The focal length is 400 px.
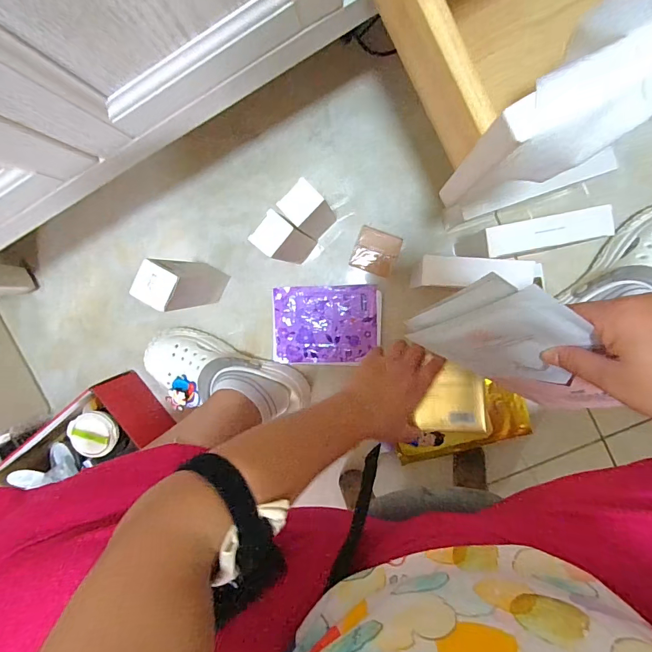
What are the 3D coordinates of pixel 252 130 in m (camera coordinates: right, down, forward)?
(-0.111, -0.297, 0.606)

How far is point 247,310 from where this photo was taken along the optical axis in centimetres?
65.8

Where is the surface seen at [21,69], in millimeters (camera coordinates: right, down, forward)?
(-223, -188, 293)

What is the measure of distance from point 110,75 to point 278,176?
302 mm

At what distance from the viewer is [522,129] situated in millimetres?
194

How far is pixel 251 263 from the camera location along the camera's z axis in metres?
0.642

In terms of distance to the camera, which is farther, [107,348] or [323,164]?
[107,348]

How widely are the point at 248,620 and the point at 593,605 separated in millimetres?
237

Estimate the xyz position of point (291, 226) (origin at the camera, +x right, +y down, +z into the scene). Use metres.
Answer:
(-0.041, -0.116, 0.468)

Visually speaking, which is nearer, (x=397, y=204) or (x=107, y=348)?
(x=397, y=204)

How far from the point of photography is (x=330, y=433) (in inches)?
14.85

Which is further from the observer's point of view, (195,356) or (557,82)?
(195,356)

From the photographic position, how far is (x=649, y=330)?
0.226 metres

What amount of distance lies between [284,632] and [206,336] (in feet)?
1.414

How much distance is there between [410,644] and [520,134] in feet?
0.813

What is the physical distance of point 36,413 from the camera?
672 mm

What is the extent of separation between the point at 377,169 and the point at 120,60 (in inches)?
14.77

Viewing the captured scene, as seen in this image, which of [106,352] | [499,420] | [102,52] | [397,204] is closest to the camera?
[102,52]

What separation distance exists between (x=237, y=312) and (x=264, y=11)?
16.15 inches

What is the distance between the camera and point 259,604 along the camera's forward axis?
31.9cm

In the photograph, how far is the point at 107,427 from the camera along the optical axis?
570 millimetres

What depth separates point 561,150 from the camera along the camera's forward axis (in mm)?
205

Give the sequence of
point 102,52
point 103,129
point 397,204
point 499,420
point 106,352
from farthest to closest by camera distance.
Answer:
point 106,352 → point 397,204 → point 499,420 → point 103,129 → point 102,52
